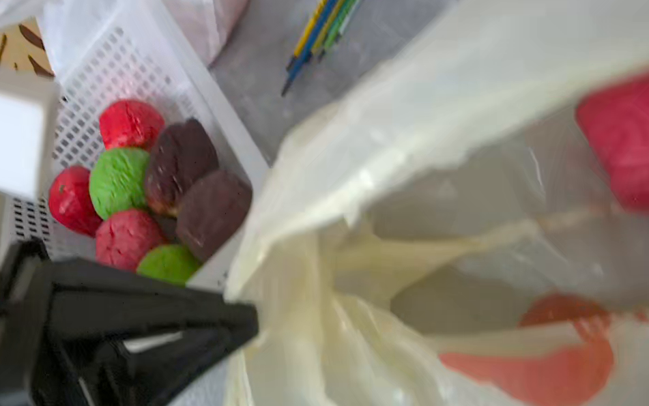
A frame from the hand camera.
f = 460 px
(1) What's the distance to the point at 227,215 from the camera position? Report lengths in centimetres.
Solution: 32.4 centimeters
(2) How far into the scene is the point at 39,164, counting from the camera? Report lengths in centimetres.
Solution: 11.8 centimeters
(3) How far does the camera sit from the point at 299,1? Report lengths in centimetres.
Solution: 49.0 centimeters
(4) Say which is more distant from the camera: the point at 583,355 or the point at 174,39.
Solution: the point at 174,39
(5) Guess how far the point at 190,196 is from the lens. Report lengths in centimetres.
Solution: 34.3 centimeters
